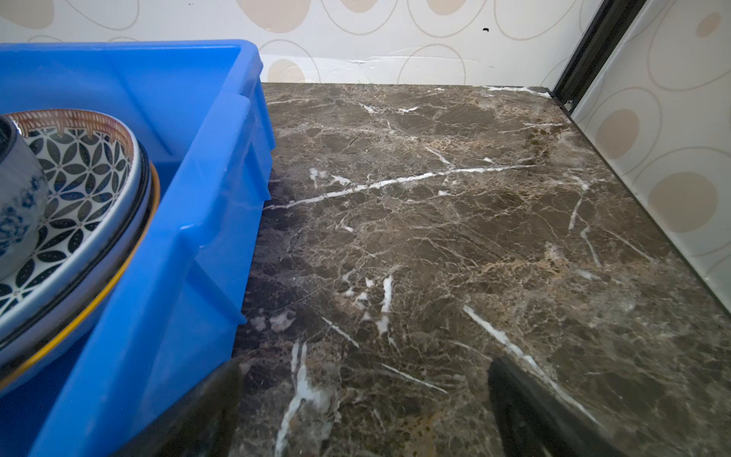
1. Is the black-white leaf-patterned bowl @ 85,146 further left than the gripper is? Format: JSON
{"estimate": true}
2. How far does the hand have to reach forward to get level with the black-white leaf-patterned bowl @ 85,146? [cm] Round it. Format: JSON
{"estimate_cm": 14}
